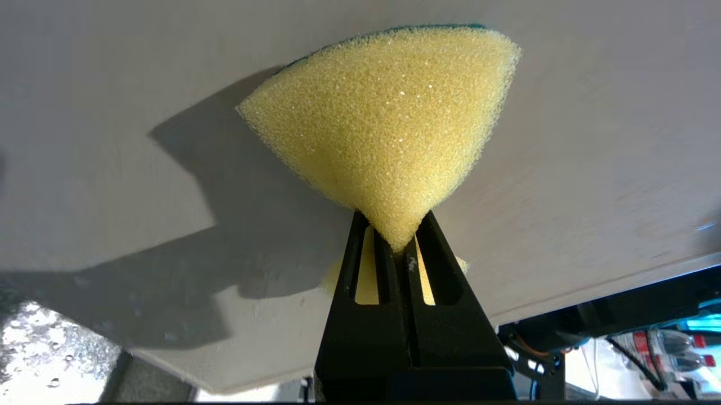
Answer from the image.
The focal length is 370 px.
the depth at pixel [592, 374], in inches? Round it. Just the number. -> 36
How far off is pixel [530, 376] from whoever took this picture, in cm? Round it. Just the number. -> 53
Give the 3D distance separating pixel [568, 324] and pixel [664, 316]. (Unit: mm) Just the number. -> 111
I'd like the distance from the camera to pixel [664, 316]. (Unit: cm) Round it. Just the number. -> 37
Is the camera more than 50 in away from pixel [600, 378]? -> nope
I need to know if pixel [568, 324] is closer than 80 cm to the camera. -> yep
